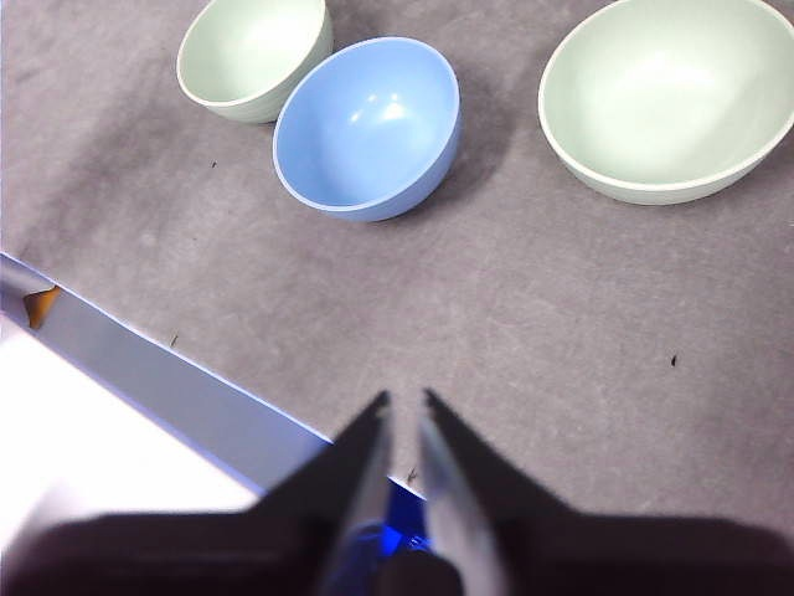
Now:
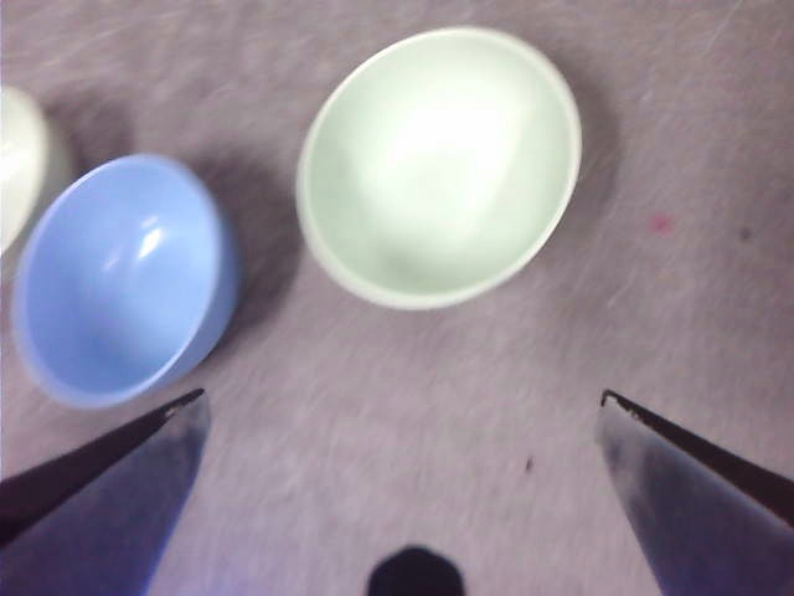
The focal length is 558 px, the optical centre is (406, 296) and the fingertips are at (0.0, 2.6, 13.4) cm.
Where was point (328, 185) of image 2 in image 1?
[559, 92]
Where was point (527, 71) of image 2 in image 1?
[767, 34]
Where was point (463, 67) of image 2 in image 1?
[703, 25]
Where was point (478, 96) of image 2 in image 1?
[707, 54]
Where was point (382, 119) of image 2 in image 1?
[615, 55]
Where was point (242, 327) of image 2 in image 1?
[439, 201]
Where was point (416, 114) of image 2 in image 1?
[643, 59]
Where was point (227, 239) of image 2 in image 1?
[462, 116]
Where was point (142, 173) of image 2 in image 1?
[405, 51]
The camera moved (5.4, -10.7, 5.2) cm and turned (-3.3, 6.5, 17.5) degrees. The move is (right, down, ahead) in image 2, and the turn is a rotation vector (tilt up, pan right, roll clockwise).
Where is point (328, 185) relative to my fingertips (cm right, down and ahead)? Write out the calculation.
Match in image 1: (559, 92)
Lens distortion: small
With the camera's turn undone = (559, 92) rotated by (3.3, -6.5, -17.5) degrees = (424, 32)
Disparity in y = 32 - 185 = -153 px
Pixels from centre = 32 - 296 = -264 px
Depth = (focal length * move down - pixels from centre * move ahead) / disparity = (558 * (-10.7) - (-264) * 5.2) / (-153) = (-5970.6 - (-1372.8)) / (-153) = -4597.8 / (-153) = 30.1 cm
Right of the camera = (x - centre x) * depth / focal length = (328 - 406) * 30.1 / 558 = -4.2 cm
Down from the camera = (y - centre y) * depth / focal length = (185 - 296) * 30.1 / 558 = -6.0 cm
Offset = (right, down, depth) - fingertips = (-4.2, -6.0, 30.1) - (0.0, 2.6, 13.4) = (-4.2, -8.6, 16.7) cm
Between the fingers? no
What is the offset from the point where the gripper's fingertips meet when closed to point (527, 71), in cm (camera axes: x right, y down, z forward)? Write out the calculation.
Match in image 1: (767, 34)
Lens distortion: small
With the camera's turn undone = (767, 34) rotated by (3.3, -6.5, -17.5) degrees = (599, -76)
Disparity in y = -76 - 71 = -147 px
Pixels from centre = -76 - 296 = -372 px
Depth = (focal length * move down - pixels from centre * move ahead) / disparity = (558 * (-10.7) - (-372) * 5.2) / (-147) = (-5970.6 - (-1934.4)) / (-147) = -4036.2 / (-147) = 27.5 cm
Right of the camera = (x - centre x) * depth / focal length = (527 - 406) * 27.5 / 558 = 6.0 cm
Down from the camera = (y - centre y) * depth / focal length = (71 - 296) * 27.5 / 558 = -11.1 cm
Offset = (right, down, depth) - fingertips = (6.0, -11.1, 27.5) - (0.0, 2.6, 13.4) = (6.0, -13.7, 14.1) cm
Between the fingers? no
